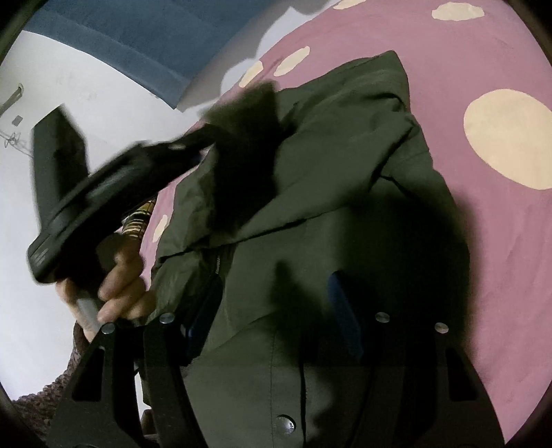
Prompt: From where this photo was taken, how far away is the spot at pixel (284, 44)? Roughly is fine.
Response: Around 43 centimeters.

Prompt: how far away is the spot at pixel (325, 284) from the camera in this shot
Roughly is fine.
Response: Around 13 centimeters.

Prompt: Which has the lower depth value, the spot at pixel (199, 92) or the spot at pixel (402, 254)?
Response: The spot at pixel (402, 254).

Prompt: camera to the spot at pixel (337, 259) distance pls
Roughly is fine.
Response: Around 13 centimeters.

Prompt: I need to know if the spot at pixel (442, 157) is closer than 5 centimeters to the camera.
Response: Nope.

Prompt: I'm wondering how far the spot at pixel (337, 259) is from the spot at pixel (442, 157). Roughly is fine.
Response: Around 10 centimeters.

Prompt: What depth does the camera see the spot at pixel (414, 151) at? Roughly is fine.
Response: Around 11 centimeters.

